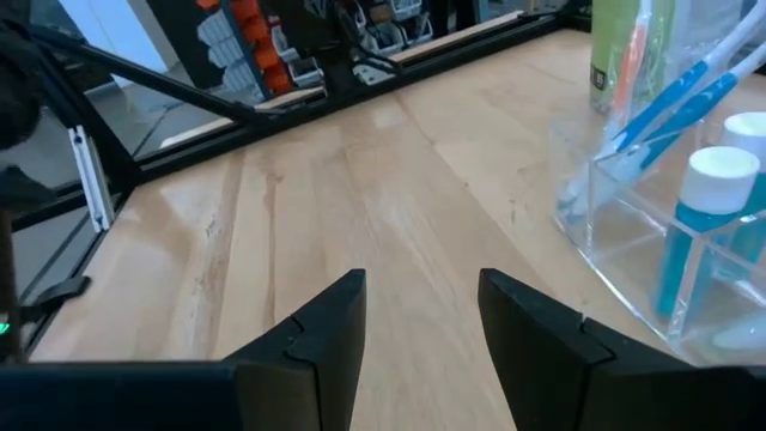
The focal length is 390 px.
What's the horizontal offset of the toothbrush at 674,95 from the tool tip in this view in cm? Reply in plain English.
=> Roughly 14.8 cm to the right.
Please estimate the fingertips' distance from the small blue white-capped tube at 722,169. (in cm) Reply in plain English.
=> Approximately 14.0 cm.
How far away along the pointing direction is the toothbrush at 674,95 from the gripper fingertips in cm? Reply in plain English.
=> About 12.5 cm.
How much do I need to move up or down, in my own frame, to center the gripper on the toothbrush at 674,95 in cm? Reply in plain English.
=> Estimate: 4.5 cm up.
